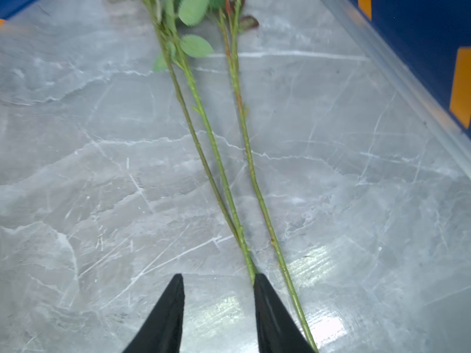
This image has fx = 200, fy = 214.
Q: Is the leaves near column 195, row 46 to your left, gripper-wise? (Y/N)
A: Y
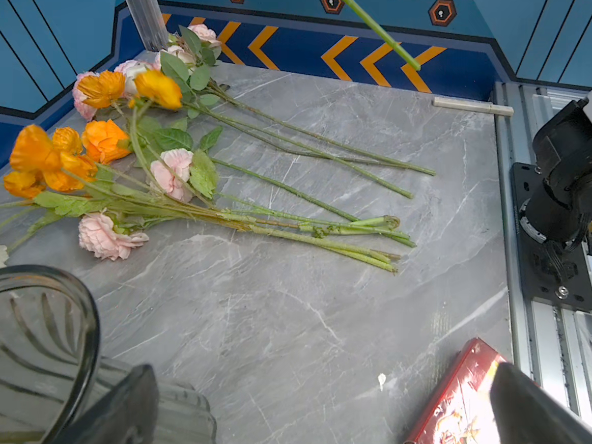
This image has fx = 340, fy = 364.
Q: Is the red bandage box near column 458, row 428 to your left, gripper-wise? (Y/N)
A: N
